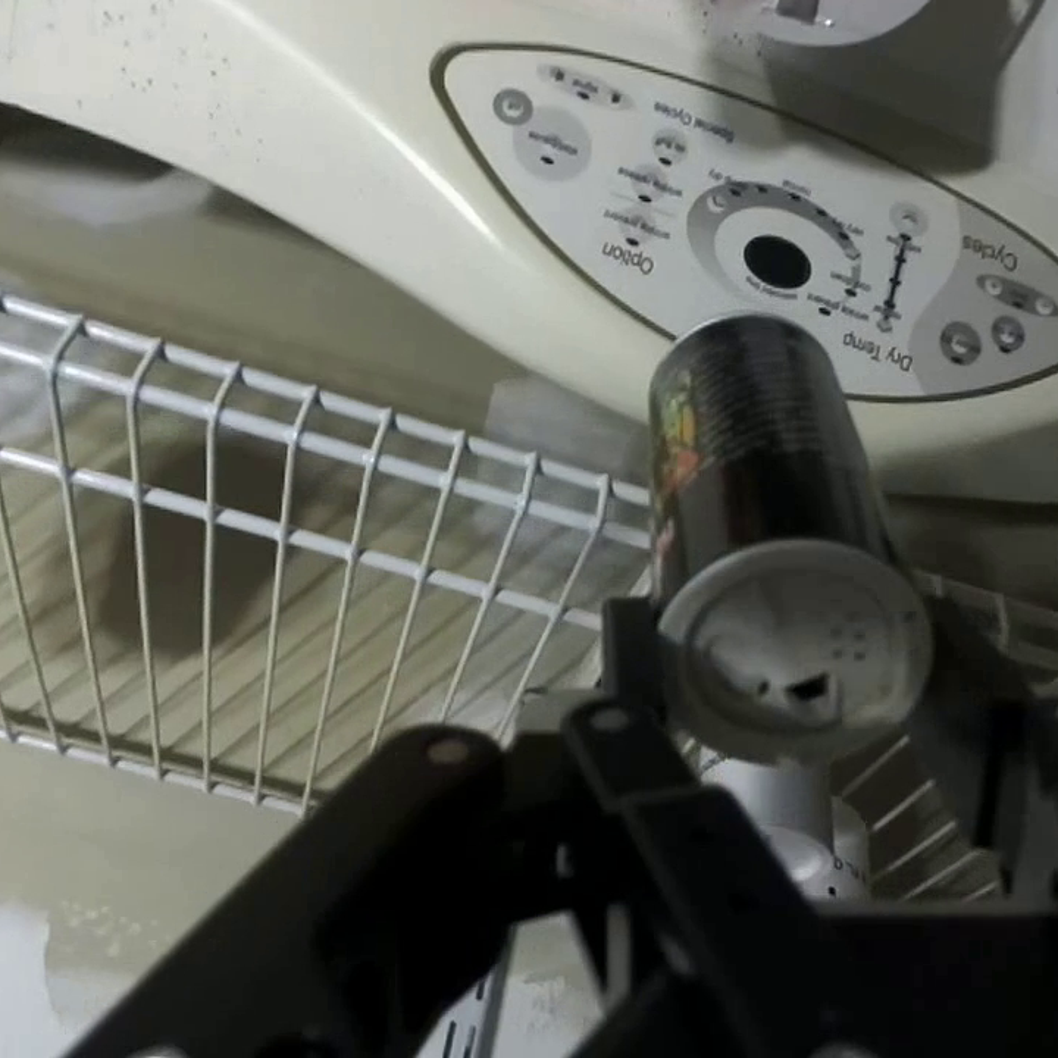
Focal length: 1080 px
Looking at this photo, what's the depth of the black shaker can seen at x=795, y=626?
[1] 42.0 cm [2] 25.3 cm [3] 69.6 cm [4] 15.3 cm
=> 4
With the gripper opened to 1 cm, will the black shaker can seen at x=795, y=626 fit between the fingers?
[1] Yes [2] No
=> 2
